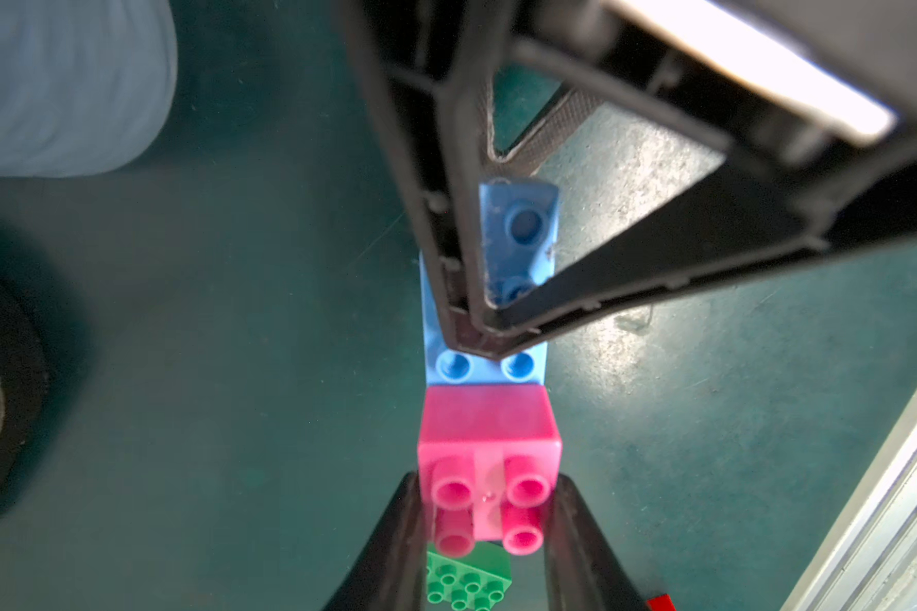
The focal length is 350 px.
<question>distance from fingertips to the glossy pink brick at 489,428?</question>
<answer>1.1 in</answer>
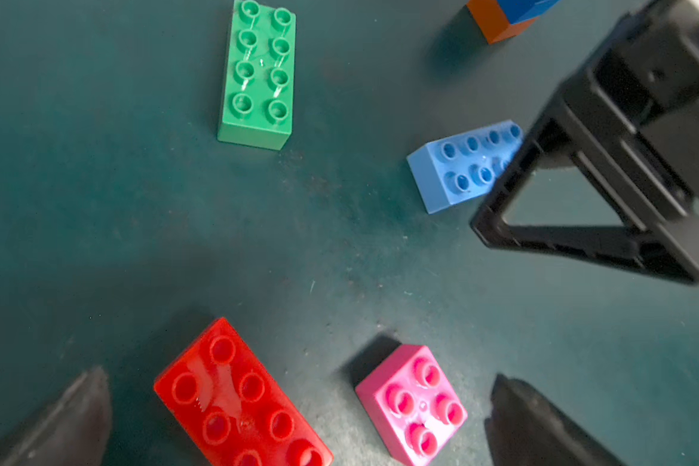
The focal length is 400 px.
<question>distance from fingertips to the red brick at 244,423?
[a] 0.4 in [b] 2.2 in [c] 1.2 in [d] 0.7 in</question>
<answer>[b] 2.2 in</answer>
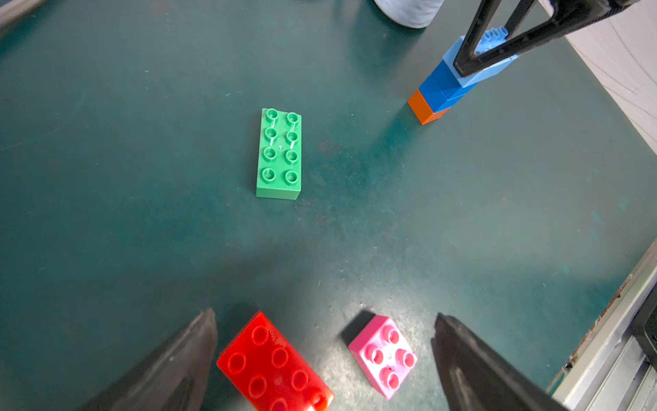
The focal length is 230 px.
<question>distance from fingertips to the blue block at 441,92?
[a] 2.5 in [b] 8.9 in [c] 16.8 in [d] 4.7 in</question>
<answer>[b] 8.9 in</answer>
